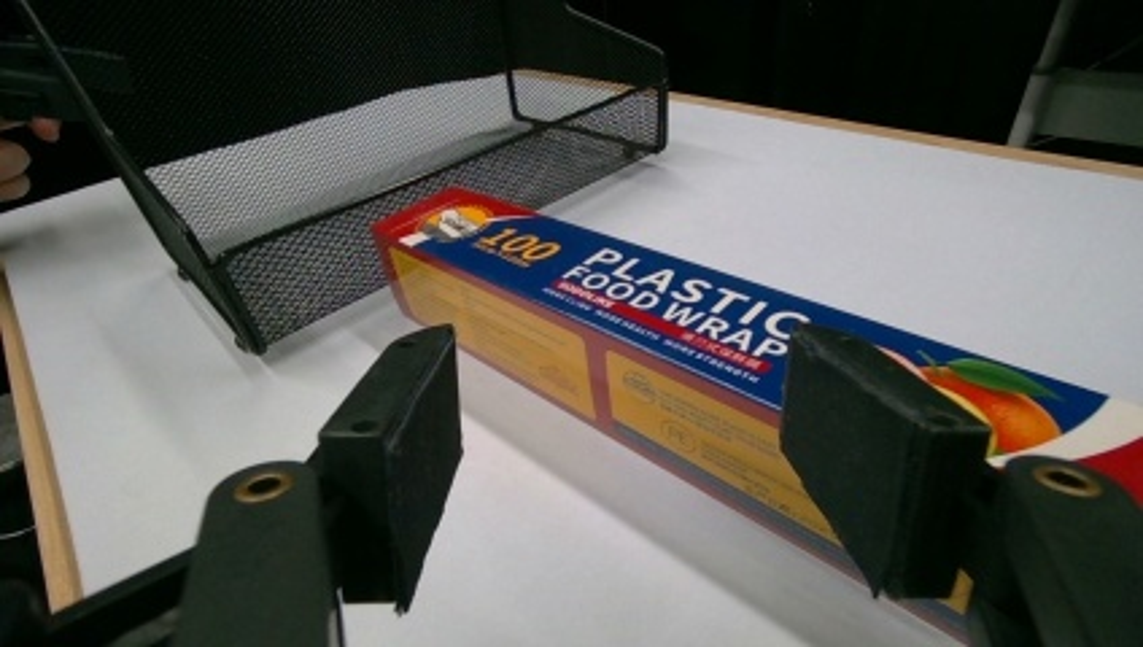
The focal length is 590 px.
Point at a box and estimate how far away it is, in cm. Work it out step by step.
Location: (645, 338)
Edge pixels: (715, 498), (781, 293)
Apparent size = sqrt((781 - 715)^2 + (498 - 293)^2) = 215 px
True size: about 7.1 cm
Depth = focal length * true size / apparent size = 590 * 7.1 / 215 = 19.5 cm
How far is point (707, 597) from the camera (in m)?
0.172
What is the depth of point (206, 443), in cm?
24.1
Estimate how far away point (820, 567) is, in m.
0.178
